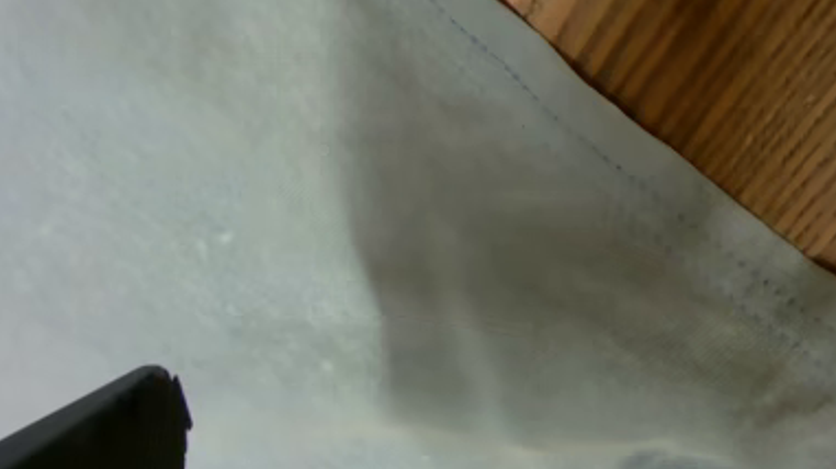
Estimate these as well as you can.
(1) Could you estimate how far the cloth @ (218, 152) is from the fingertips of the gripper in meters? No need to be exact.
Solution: 0.09
